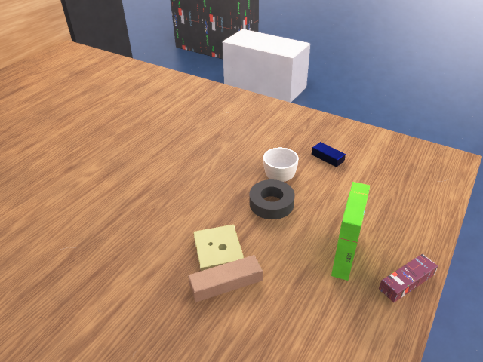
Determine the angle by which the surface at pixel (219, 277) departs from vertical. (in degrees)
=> 90
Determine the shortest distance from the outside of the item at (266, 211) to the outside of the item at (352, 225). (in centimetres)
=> 7.8
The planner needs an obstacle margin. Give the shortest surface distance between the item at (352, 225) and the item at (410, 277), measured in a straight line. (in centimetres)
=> 3.5
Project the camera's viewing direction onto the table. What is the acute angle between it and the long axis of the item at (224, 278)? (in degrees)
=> 70
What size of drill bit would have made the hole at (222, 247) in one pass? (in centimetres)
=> 1.1
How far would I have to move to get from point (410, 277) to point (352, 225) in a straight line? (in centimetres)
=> 10.6
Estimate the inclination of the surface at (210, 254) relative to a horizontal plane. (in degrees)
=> 0
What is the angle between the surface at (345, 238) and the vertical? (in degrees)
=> 0
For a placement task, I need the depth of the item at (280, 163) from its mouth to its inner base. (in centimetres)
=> 2.6
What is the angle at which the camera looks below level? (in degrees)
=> 40
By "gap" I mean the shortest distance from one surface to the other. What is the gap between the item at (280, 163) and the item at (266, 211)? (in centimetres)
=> 1.6
